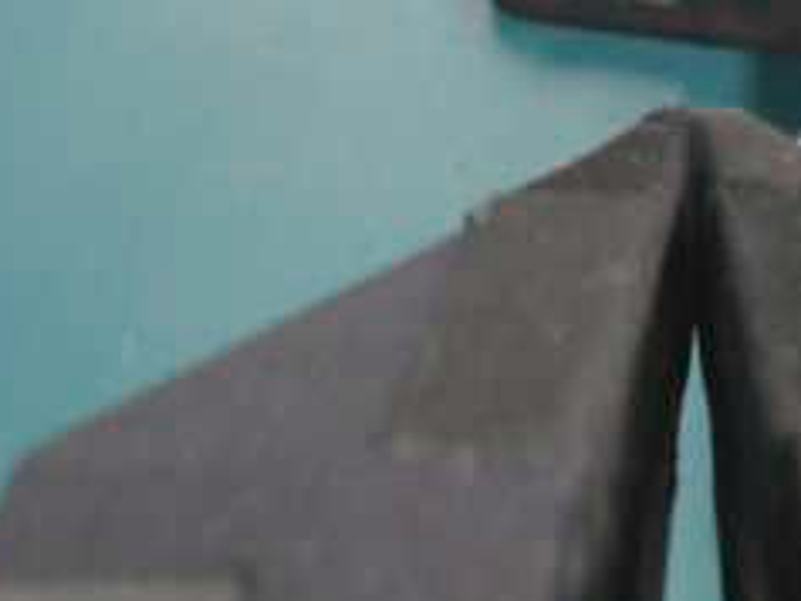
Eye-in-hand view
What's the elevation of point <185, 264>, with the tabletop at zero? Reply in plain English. It's 0.0 centimetres up.
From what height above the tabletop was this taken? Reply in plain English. The camera is at 28.8 centimetres.
